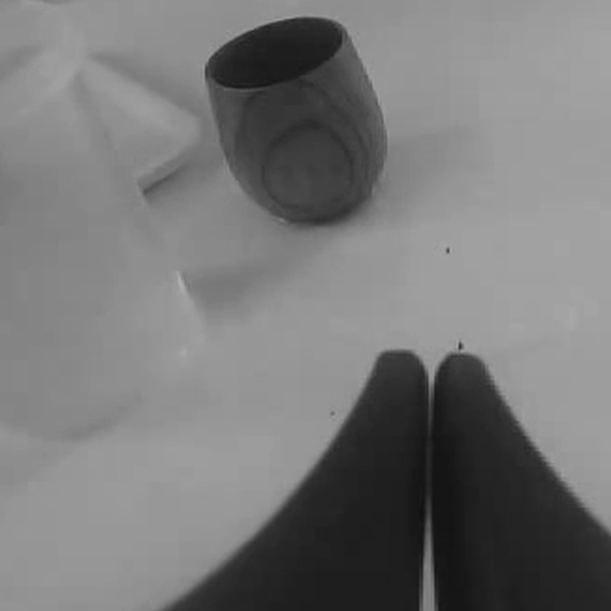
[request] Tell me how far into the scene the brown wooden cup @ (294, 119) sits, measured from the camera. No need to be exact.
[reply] 424 millimetres.
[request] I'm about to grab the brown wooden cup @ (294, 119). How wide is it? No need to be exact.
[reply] 79 millimetres.
